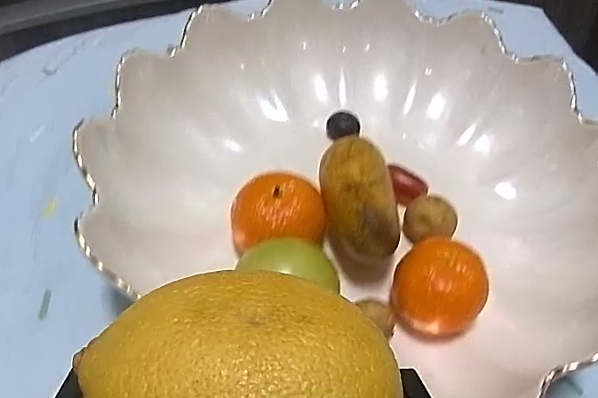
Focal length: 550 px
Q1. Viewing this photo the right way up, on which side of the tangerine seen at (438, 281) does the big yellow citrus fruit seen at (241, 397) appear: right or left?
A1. Left.

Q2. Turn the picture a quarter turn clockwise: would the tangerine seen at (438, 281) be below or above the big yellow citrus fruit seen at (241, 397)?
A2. Below.

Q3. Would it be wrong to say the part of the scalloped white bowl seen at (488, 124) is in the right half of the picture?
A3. No.

